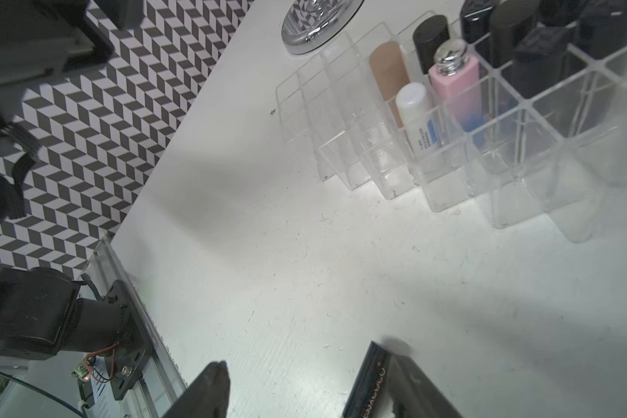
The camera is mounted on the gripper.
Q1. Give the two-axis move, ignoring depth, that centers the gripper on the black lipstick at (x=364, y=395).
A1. 38 mm to the right, then 74 mm down

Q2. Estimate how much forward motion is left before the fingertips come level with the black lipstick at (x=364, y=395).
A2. 37 mm

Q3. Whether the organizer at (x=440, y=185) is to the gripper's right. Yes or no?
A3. yes

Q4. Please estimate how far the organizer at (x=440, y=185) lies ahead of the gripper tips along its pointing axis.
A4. 124 mm

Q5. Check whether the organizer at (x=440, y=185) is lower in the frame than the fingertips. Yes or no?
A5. no

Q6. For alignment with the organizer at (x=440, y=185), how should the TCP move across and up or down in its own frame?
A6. 104 mm to the right, then 23 mm up

